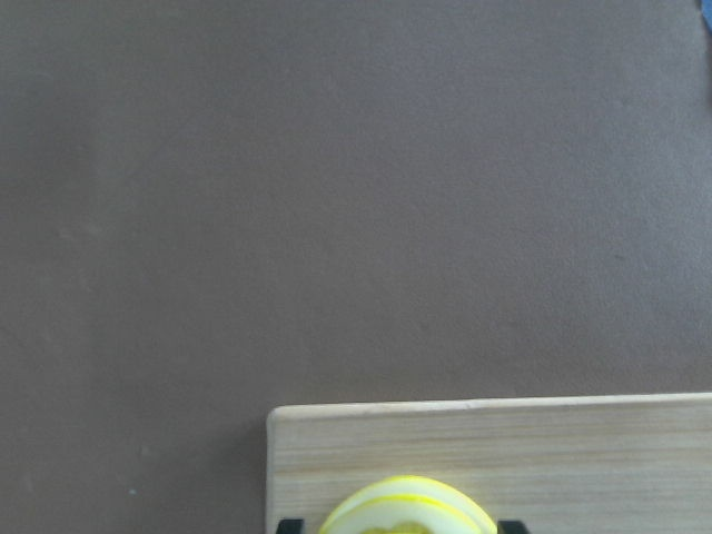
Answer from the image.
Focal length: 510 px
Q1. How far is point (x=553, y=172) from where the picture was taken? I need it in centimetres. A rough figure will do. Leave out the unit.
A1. 20

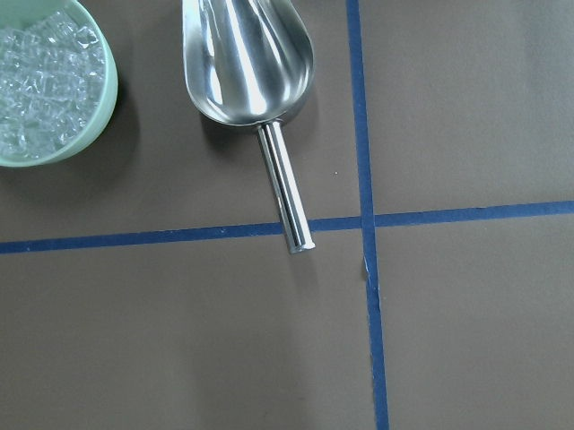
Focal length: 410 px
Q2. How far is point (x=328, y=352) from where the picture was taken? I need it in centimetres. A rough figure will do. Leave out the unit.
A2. 33

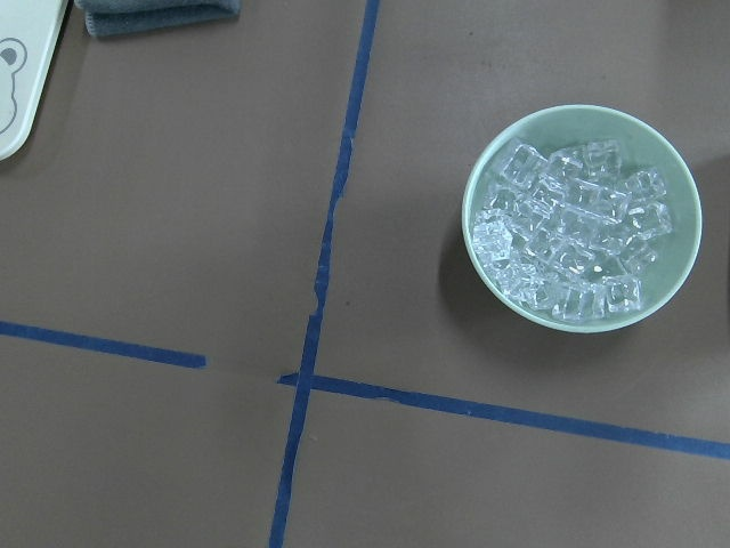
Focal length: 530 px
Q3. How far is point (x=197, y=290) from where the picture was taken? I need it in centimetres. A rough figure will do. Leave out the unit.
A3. 38

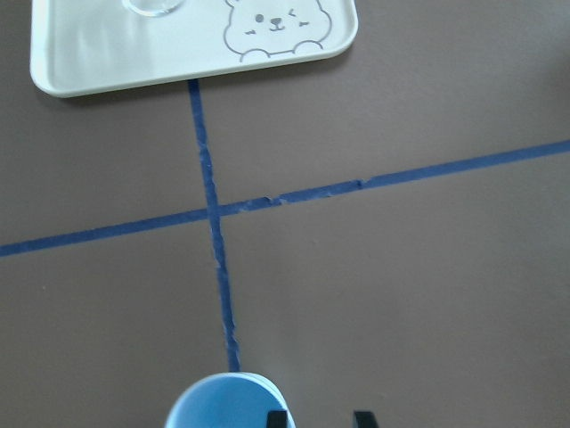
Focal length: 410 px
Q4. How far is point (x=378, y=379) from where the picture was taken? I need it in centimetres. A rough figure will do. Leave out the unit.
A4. 31

